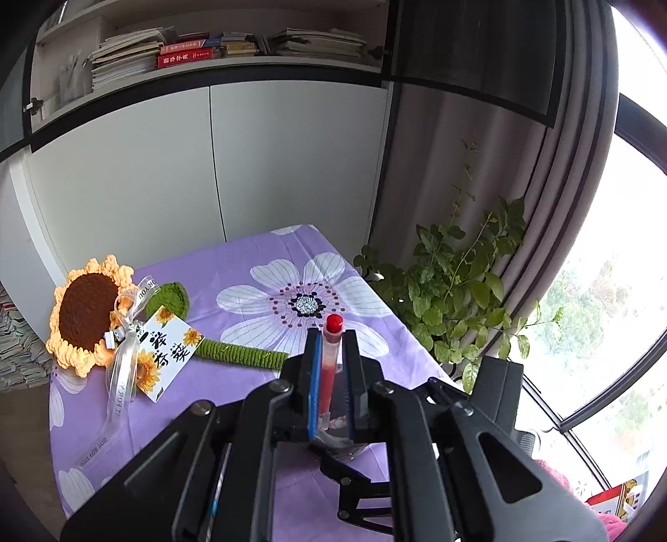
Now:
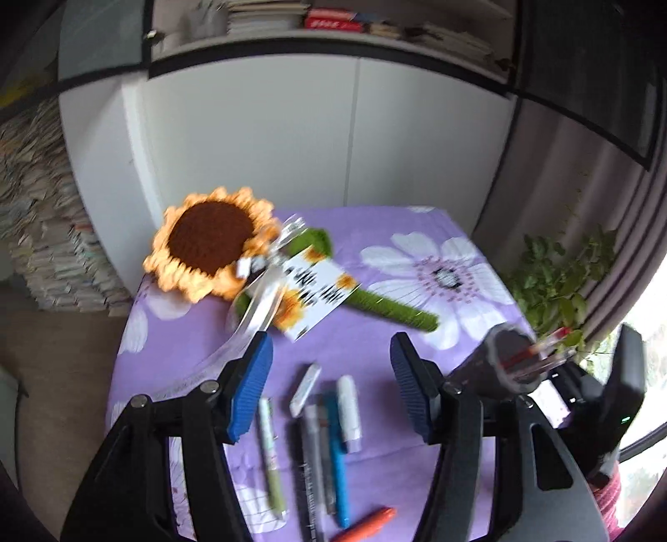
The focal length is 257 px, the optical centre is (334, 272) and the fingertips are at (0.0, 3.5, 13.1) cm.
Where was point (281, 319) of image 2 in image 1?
[143, 383]
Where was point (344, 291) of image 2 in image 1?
[191, 347]
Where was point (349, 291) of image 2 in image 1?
[195, 345]
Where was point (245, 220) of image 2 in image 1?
[110, 290]
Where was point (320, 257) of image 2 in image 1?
[169, 315]
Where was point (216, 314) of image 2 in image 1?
[103, 385]
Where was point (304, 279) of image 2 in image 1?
[157, 341]
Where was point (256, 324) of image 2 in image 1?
[121, 394]
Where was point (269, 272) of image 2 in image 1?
[124, 343]
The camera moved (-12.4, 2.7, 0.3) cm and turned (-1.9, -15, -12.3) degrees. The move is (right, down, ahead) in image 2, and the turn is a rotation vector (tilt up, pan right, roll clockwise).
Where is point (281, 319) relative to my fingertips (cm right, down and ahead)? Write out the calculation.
In image 1: (143, 383)
Lens distortion: too large to triangulate
Depth by eye: about 26.7 cm
Right of the camera: about -5.7 cm
Down from the camera: about 5.1 cm
From the fingertips = (right, down, depth) - fingertips = (-5.7, 5.1, 26.7) - (0.0, 3.5, 13.1) = (-5.7, 1.6, 13.6) cm
Between the fingers? no
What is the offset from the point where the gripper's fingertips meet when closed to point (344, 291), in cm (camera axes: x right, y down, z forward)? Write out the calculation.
In image 1: (191, 347)
Lens distortion: too large to triangulate
Depth by eye: about 30.1 cm
Right of the camera = (x - centre x) * depth / focal length = (344 - 334) * 30.1 / 257 = 1.2 cm
Down from the camera = (y - centre y) * depth / focal length = (291 - 272) * 30.1 / 257 = 2.2 cm
From the fingertips = (right, down, depth) - fingertips = (1.2, 2.2, 30.1) - (0.0, 3.5, 13.1) = (1.2, -1.3, 17.0) cm
Between the fingers? no
